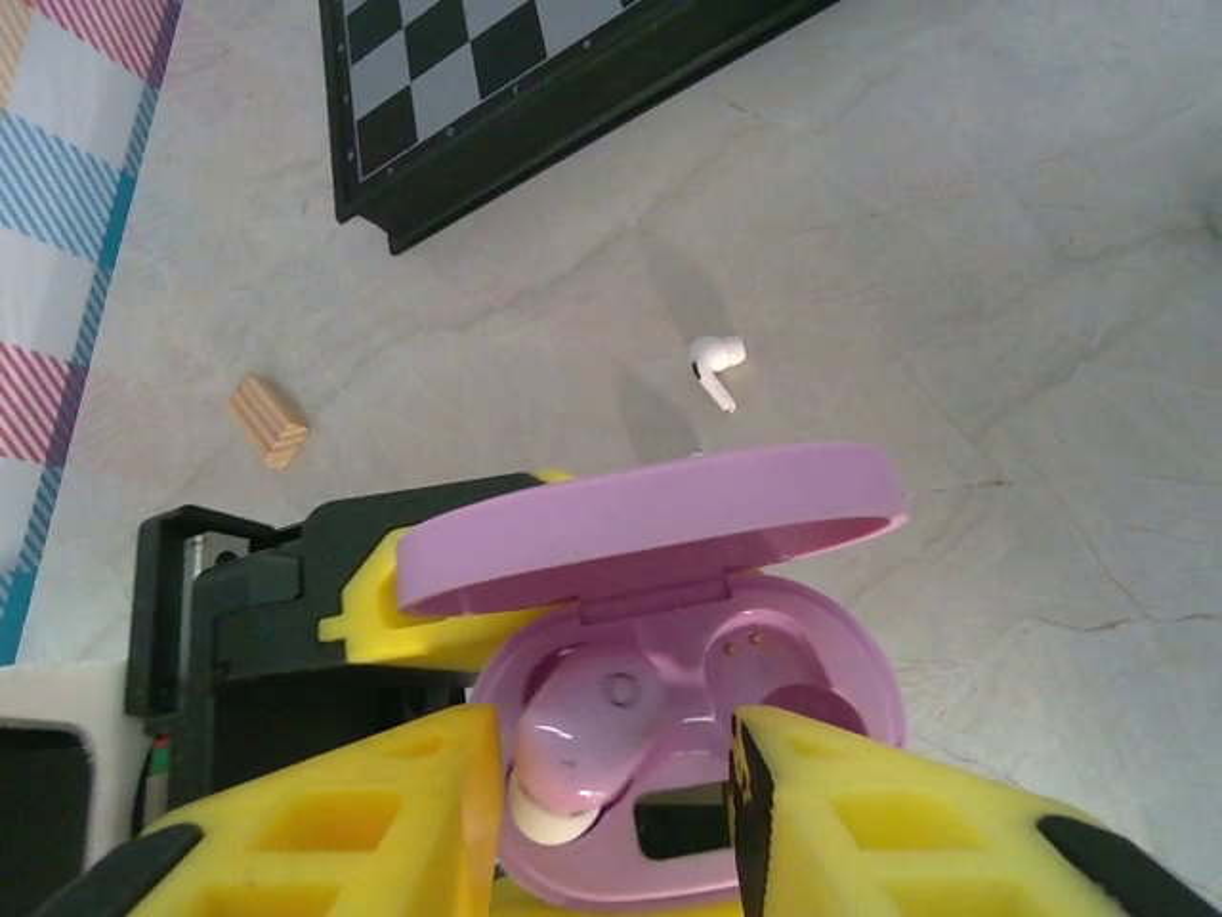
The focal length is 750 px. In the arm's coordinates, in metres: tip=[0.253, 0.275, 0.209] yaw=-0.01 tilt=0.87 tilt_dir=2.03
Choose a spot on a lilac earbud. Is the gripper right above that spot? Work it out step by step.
Lilac earbud: at (583, 734)
Where the gripper would land: (618, 743)
Gap right in the image ≈ -0.004 m
Gap up in the image ≈ 0.001 m
Image right, in the arm's axes = (cos(yaw), sin(yaw)) = (cos(-0.01), sin(-0.01)) = (1.000, -0.010)
Image up, in the arm's axes = (-sin(yaw), cos(yaw)) = (0.010, 1.000)
Move = gap right · image right + gap up · image up = -0.004 · (1.000, -0.010) + 0.001 · (0.010, 1.000) = (-0.004, 0.001) m
Target = tip + move = (0.253, 0.275) + (-0.004, 0.001) = (0.249, 0.276) m
Length of the move = √((-0.004)² + 0.001²) = 0.004 m
Lined up (within 0.02 m)? 0.004 < 0.02, so yes
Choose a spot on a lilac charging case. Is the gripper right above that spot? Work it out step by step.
Lilac charging case: at (669, 633)
Where the gripper would land: (618, 743)
Gap right in the image ≈ 0.005 m
Gap up in the image ≈ 0.014 m
Image right, in the arm's axes = (cos(yaw), sin(yaw)) = (cos(-0.01), sin(-0.01)) = (1.000, -0.010)
Image up, in the arm's axes = (-sin(yaw), cos(yaw)) = (0.010, 1.000)
Move = gap right · image right + gap up · image up = 0.005 · (1.000, -0.010) + 0.014 · (0.010, 1.000) = (0.005, 0.014) m
Target = tip + move = (0.253, 0.275) + (0.005, 0.014) = (0.258, 0.289) m
Length of the move = √(0.005² + 0.014²) = 0.015 m
Lined up (within 0.02 m)? 0.015 < 0.02, so yes
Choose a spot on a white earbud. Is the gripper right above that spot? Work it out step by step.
White earbud: at (716, 369)
Where the gripper would land: (618, 743)
Gap right in the image ≈ -0.048 m (measured in the arm's xy plane; from this camera angle, the point appears right of the landing spot)
Gap up in the image ≈ 0.131 m
Image right, in the arm's axes = (cos(yaw), sin(yaw)) = (cos(-0.01), sin(-0.01)) = (1.000, -0.010)
Image up, in the arm's axes = (-sin(yaw), cos(yaw)) = (0.010, 1.000)
Move = gap right · image right + gap up · image up = -0.048 · (1.000, -0.010) + 0.131 · (0.010, 1.000) = (-0.047, 0.131) m
Target = tip + move = (0.253, 0.275) + (-0.047, 0.131) = (0.206, 0.406) m
Length of the move = √((-0.047)² + 0.131²) = 0.139 m
Lined up (within 0.02 m)? 0.139 ≥ 0.02, so no
